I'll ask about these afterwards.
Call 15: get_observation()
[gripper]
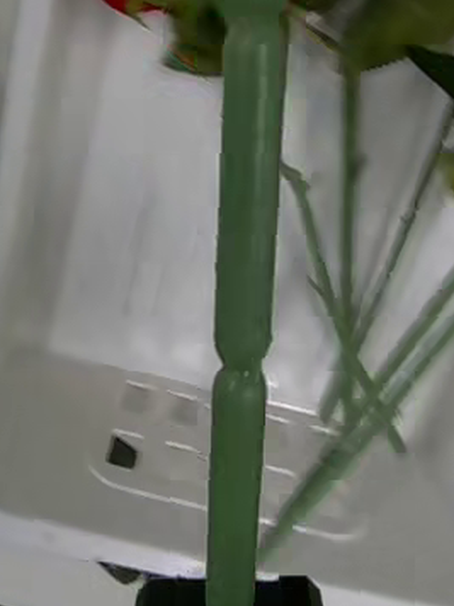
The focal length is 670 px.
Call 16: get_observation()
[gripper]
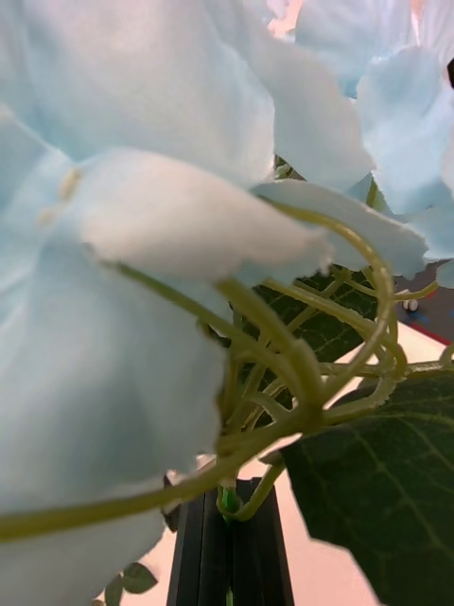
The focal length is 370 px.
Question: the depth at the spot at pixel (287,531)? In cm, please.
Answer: 52.0 cm

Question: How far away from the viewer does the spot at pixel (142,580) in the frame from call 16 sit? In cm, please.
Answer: 59.0 cm

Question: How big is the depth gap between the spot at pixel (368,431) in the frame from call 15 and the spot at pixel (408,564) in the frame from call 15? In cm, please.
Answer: 6.3 cm

